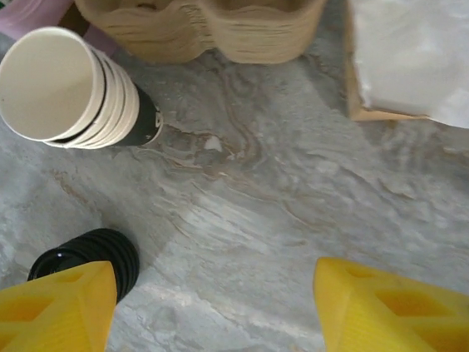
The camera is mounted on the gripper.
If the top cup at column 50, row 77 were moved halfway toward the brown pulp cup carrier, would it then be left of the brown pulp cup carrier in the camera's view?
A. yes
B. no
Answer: A
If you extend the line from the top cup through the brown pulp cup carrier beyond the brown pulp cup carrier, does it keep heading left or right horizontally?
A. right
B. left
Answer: A
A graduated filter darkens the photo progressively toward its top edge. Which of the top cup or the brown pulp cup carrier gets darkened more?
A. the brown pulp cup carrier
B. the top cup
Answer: A
